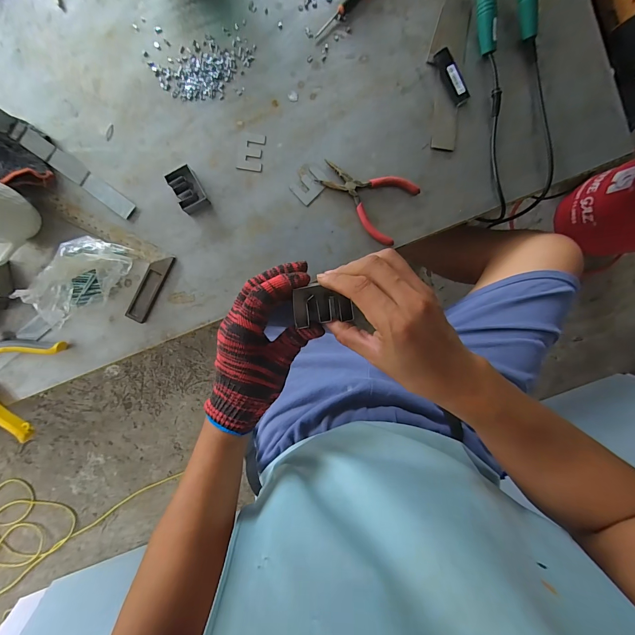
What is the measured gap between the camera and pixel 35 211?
1.502ft

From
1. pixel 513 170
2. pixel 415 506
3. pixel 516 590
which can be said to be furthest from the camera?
pixel 513 170

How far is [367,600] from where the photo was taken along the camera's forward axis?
21.6 centimetres

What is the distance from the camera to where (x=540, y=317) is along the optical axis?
48.7 cm

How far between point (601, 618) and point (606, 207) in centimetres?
124.1

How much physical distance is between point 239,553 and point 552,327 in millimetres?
504

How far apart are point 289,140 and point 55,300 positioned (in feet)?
1.337

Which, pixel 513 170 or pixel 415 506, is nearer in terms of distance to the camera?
pixel 415 506

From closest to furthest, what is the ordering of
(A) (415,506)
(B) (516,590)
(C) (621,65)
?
1. (B) (516,590)
2. (A) (415,506)
3. (C) (621,65)

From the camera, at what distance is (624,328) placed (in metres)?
1.332

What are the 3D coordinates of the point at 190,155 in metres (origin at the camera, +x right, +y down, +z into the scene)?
(-0.188, -0.240, 0.478)

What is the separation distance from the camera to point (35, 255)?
18.78 inches

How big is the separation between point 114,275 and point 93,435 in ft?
3.630

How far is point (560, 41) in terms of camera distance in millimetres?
500

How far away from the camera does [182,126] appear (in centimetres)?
47.4

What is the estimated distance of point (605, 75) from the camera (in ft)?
1.641

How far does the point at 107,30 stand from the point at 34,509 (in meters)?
1.620

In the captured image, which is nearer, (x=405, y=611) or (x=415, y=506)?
(x=405, y=611)

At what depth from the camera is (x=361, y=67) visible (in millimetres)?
481

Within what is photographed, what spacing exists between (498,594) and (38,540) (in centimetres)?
176.4

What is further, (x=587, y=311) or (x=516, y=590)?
(x=587, y=311)

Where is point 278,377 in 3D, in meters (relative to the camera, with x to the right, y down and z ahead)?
(-0.038, 0.059, 0.317)

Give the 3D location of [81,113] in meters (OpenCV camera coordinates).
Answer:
(-0.341, -0.296, 0.466)
